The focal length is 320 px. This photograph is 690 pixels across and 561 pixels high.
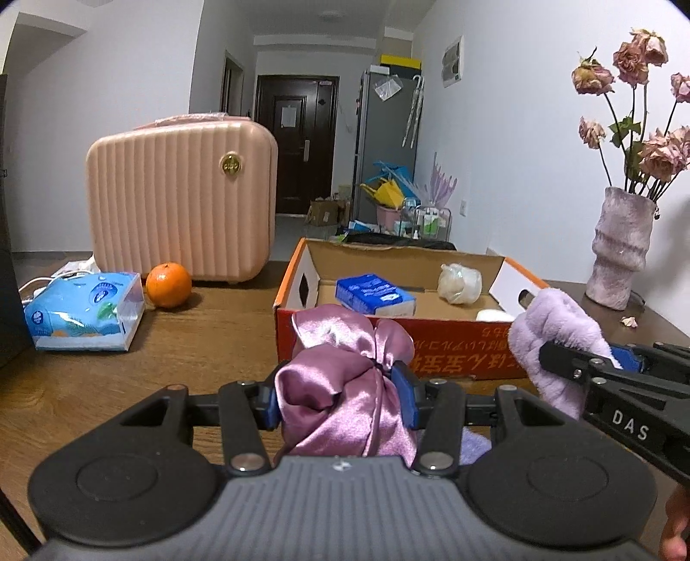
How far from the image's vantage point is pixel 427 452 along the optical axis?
6.4cm

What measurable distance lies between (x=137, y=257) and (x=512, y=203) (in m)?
1.427

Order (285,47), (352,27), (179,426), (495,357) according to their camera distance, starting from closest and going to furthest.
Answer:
(179,426) → (495,357) → (352,27) → (285,47)

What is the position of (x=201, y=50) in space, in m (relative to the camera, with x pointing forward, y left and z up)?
(2.011, 1.225, 2.054)

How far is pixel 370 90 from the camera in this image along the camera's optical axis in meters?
2.567

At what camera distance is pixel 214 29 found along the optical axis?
6.967 feet

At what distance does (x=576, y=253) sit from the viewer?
87.6cm

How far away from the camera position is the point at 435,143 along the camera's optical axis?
7.554 feet

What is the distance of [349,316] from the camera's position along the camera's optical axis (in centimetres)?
16.2

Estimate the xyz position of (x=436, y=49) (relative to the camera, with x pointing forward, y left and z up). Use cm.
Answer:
(209.3, -78.8, 201.8)

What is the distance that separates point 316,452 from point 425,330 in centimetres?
18.3

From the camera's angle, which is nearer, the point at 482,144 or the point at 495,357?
the point at 495,357

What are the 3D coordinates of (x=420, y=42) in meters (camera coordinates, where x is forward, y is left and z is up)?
(2.513, -0.788, 2.516)

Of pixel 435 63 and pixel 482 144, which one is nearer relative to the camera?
pixel 482 144

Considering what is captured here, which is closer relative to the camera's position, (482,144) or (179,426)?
(179,426)

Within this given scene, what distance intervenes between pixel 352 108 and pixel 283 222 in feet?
6.384

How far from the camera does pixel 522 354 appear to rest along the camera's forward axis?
19.2 cm

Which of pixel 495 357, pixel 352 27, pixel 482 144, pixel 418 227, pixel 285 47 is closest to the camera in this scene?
pixel 495 357

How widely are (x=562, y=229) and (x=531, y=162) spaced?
0.357m

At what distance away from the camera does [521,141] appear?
1.166 metres

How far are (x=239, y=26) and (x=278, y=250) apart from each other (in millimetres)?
2801

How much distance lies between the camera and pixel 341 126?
14.031 ft

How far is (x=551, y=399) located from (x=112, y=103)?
10.919 ft
